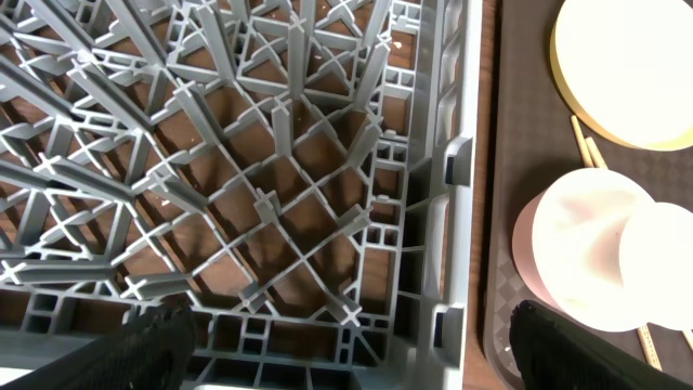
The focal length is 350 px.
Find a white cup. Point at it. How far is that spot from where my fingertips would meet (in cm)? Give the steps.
Where the fingertips would meet: at (345, 320), depth ≈ 9.5 cm
White cup: at (661, 265), depth ≈ 21.0 cm
Ahead = object depth - fingertip depth = 21.0 - 9.5 = 11.5 cm
Right of the fingertips ≈ 18.9 cm
Down from the fingertips ≈ 0.9 cm
Straight-line distance = sqrt(ahead^2 + right^2 + down^2) = sqrt(11.5^2 + 18.9^2 + 0.9^2) = 22.1 cm
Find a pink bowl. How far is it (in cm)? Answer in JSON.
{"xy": [569, 249], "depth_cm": 23.8}
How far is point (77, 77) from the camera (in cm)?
18.4
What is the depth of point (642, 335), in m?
0.296
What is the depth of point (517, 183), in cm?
31.0
